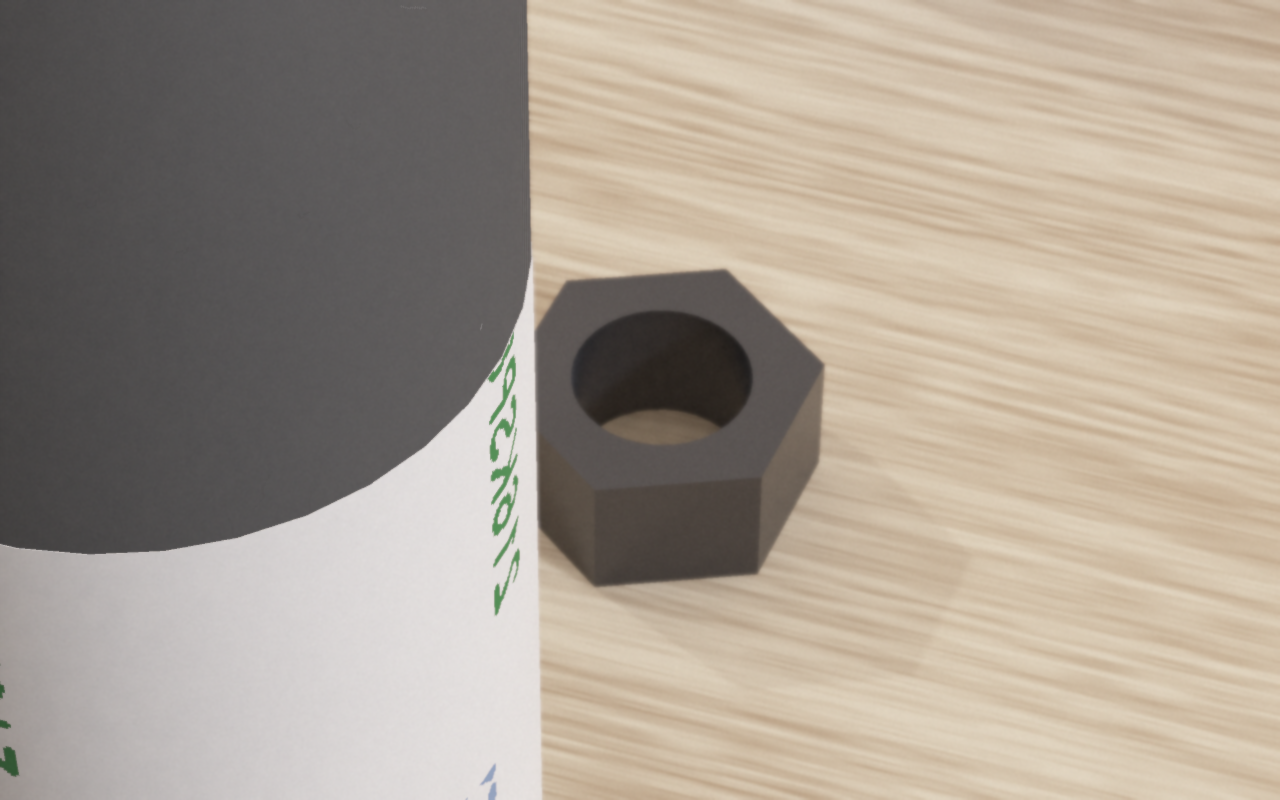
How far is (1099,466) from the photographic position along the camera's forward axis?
0.58 m

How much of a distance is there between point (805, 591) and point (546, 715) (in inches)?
1.60

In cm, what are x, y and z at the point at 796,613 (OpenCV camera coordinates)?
(2.1, 2.9, 56.3)

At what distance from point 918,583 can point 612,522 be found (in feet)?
0.14

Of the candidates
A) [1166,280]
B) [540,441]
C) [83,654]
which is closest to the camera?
[83,654]

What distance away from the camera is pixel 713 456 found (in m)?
0.55

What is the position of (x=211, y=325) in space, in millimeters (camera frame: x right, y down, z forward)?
(-36, -6, 354)

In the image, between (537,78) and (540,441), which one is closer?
(540,441)

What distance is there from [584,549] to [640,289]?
0.125ft

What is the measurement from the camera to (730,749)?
547 millimetres

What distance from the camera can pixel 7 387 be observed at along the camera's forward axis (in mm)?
358

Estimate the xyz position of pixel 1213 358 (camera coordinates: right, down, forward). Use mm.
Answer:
(82, -6, 595)

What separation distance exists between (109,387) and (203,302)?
0.49 inches

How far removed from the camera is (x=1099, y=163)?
62.1 centimetres

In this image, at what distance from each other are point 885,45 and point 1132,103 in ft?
0.13

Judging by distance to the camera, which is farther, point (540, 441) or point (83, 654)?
point (540, 441)

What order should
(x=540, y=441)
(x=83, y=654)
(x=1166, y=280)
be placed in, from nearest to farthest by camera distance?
(x=83, y=654) → (x=540, y=441) → (x=1166, y=280)

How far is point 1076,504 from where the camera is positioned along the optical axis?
1.890ft

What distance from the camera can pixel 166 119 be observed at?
1.123 ft

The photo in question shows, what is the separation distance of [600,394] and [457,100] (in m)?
0.22

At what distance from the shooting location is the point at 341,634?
0.39m

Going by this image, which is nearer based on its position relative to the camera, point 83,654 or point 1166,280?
point 83,654

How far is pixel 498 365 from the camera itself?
1.277 ft
